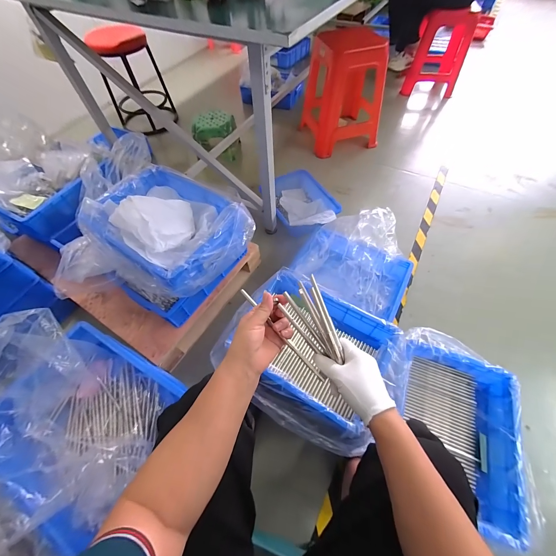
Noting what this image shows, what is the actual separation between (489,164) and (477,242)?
1.07 metres

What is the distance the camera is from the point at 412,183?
4.672 ft

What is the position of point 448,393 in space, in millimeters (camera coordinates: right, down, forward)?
(529, 358, 794)

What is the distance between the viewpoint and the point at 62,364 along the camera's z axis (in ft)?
1.67

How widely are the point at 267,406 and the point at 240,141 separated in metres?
1.55

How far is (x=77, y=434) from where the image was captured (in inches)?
23.20

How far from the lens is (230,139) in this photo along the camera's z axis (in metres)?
1.42

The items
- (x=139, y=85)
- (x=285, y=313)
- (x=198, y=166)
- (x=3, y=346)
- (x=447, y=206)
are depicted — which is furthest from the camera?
(x=139, y=85)

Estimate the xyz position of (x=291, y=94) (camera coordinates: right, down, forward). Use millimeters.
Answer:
(96, -1271, 1775)

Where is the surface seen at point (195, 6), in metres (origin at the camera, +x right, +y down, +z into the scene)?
(-0.245, -0.806, 0.762)

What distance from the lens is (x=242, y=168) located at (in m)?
1.77

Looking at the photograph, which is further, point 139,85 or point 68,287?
point 139,85

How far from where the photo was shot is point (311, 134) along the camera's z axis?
1.56m

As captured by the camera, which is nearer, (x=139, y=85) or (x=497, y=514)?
(x=497, y=514)

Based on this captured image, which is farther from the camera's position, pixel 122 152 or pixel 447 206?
pixel 447 206

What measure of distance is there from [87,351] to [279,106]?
1861 millimetres

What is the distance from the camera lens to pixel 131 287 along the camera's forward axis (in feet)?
2.73

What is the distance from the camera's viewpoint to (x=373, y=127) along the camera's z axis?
1.48 meters

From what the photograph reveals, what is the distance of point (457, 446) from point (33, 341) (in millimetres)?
1053

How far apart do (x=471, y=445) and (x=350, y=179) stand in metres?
1.35

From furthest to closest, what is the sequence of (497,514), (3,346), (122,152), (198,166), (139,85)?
1. (139,85)
2. (198,166)
3. (122,152)
4. (497,514)
5. (3,346)

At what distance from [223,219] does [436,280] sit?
1023 millimetres

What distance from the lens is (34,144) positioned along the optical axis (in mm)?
1035
